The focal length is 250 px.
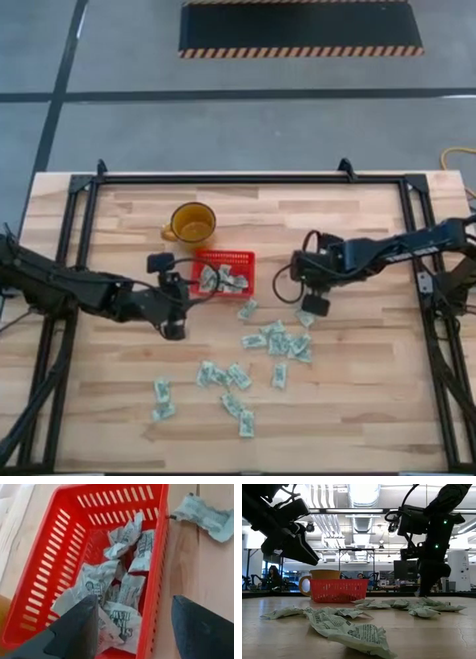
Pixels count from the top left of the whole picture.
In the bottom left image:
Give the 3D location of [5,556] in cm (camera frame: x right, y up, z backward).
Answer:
(-14.1, 1.9, -31.6)

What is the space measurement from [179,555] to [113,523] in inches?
2.92

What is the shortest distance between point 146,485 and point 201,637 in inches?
6.21

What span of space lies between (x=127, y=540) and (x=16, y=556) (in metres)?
0.157

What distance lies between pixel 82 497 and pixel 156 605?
124mm

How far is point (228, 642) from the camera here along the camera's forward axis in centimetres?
6.7

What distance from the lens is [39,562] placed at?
0.707 feet

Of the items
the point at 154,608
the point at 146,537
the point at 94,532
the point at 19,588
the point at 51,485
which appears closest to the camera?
the point at 154,608

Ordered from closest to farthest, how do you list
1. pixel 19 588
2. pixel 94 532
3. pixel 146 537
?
pixel 19 588, pixel 146 537, pixel 94 532

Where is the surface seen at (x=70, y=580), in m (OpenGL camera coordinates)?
(-0.045, -0.008, -0.245)

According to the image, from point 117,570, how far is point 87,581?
0.087 ft

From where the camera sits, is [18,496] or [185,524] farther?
[18,496]

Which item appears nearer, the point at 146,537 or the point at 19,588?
the point at 19,588

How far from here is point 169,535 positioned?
0.760 feet

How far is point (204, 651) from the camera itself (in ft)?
0.253

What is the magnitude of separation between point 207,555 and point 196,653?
14.1 cm

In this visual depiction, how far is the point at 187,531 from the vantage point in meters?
0.226

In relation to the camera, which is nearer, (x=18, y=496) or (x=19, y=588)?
(x=19, y=588)

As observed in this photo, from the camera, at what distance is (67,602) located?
7.18 inches

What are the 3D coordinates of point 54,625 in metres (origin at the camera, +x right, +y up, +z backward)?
(-0.019, -0.016, -0.076)

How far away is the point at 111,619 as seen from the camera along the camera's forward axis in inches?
7.69

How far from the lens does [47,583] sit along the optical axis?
22.2 centimetres

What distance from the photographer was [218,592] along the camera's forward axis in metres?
0.193
